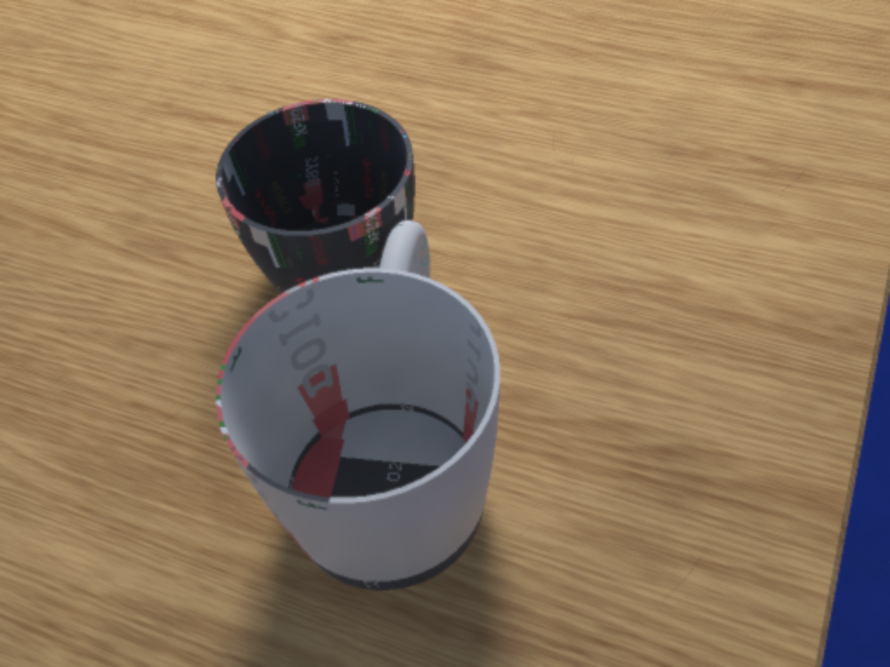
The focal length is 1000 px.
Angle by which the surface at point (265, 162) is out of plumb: 7 degrees
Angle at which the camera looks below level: 52 degrees
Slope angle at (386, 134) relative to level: 87 degrees
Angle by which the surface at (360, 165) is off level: 79 degrees
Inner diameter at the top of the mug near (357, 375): 8 cm
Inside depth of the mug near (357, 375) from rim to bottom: 6 cm
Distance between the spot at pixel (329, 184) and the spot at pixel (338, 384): 10 cm
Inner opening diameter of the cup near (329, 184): 7 cm
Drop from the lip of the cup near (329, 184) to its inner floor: 5 cm
